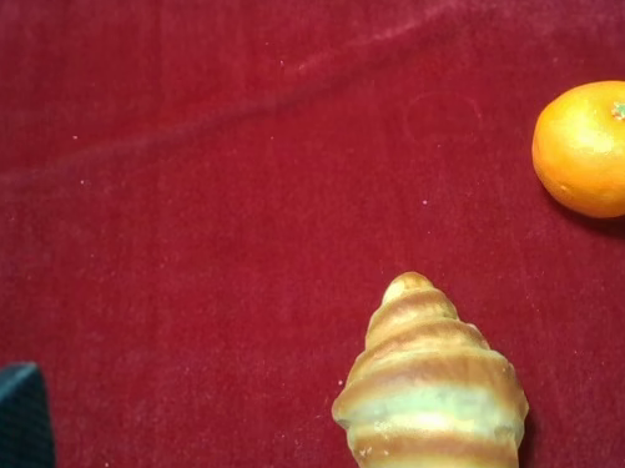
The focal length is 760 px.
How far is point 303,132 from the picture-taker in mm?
458

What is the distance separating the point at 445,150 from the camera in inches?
17.63

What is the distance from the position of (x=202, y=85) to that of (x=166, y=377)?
0.192 m

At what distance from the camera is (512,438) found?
1.081 ft

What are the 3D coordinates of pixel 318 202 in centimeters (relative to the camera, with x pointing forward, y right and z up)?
(43.2, 0.4, 1.8)

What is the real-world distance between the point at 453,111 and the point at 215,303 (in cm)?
18.8

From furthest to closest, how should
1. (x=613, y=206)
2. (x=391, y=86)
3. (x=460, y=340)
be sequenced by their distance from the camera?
(x=391, y=86) → (x=613, y=206) → (x=460, y=340)

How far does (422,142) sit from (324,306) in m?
0.122

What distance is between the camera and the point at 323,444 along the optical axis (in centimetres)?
36.2

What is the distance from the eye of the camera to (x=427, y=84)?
475 mm

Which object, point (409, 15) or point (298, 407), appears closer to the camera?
point (298, 407)

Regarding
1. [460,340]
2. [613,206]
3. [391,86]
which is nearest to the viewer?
[460,340]

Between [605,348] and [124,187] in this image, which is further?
[124,187]

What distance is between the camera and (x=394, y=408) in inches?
12.74

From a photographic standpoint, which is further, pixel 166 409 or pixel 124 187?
pixel 124 187

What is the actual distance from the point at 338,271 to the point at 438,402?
10.9cm

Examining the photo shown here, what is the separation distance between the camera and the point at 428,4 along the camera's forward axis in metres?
0.511

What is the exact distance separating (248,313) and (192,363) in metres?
0.038

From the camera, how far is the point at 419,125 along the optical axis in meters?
0.458

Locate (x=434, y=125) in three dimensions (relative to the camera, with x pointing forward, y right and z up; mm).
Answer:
(458, 74, 66)

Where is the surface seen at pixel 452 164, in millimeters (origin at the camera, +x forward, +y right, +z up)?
(442, 82, 41)

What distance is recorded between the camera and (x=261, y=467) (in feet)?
1.176

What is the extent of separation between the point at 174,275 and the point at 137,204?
2.05 inches
